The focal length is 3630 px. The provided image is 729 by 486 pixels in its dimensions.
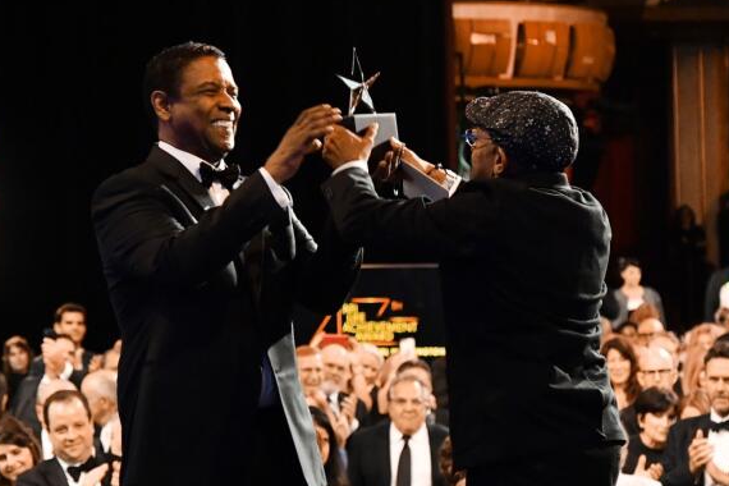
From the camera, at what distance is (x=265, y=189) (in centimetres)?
655

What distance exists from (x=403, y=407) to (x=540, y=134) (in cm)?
1008

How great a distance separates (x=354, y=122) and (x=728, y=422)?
933 cm

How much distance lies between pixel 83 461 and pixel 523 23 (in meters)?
20.8

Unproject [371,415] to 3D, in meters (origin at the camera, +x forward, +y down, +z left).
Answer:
(20.35, 0.96, -0.04)

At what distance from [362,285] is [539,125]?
18355 mm

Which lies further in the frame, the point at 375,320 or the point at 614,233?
the point at 614,233

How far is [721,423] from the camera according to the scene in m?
16.3

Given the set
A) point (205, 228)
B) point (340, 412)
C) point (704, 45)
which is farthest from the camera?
point (704, 45)

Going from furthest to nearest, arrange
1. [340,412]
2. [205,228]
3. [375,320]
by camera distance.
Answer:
[375,320], [340,412], [205,228]

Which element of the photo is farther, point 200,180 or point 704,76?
point 704,76

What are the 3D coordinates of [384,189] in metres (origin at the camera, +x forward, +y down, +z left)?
(8.54, -0.12, -0.05)

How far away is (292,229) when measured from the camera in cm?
713

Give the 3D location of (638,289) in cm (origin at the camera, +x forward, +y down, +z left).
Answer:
(3042, 39, -230)

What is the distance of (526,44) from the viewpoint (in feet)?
116

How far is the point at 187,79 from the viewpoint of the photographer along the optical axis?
693cm

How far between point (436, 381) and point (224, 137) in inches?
598

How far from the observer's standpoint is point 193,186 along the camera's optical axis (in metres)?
6.98

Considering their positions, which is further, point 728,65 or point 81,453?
point 728,65

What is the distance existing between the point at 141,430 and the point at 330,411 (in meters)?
12.1

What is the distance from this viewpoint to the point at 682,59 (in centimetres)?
4548

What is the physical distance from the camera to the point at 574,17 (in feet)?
123

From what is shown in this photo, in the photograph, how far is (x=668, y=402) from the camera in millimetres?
16467
